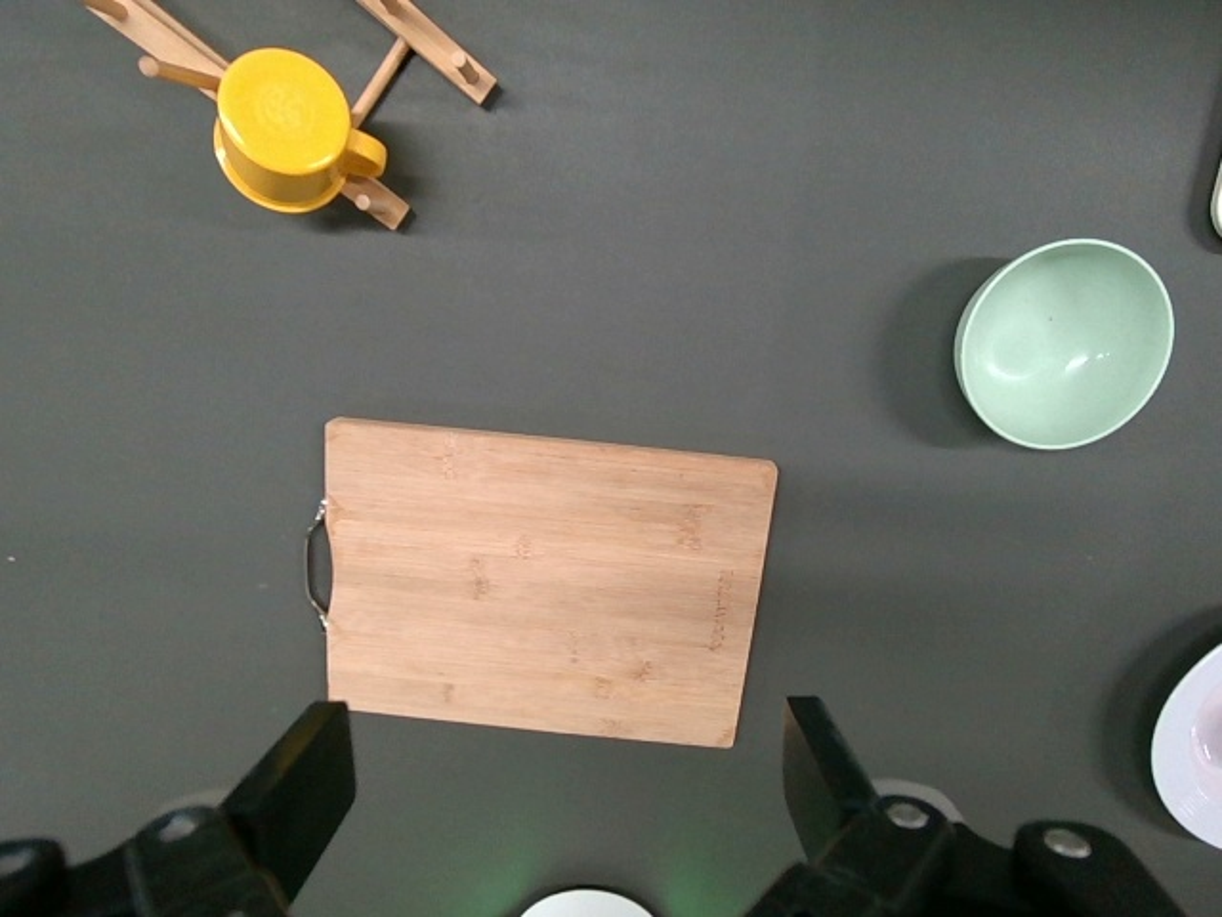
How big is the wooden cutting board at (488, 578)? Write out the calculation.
Physical size: about 32.6 cm
Edges: (332, 563), (754, 605)
Apparent size = sqrt((754 - 332)^2 + (605 - 563)^2) = 424 px
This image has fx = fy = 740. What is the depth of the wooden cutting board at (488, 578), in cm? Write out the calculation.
Depth = focal length * physical size / apparent size = 740 * 32.6 / 424 = 56.9 cm
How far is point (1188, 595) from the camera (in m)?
0.574
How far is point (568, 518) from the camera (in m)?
0.555
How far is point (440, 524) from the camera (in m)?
0.559
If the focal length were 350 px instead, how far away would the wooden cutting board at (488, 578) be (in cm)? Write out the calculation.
Depth = focal length * physical size / apparent size = 350 * 32.6 / 424 = 26.9 cm
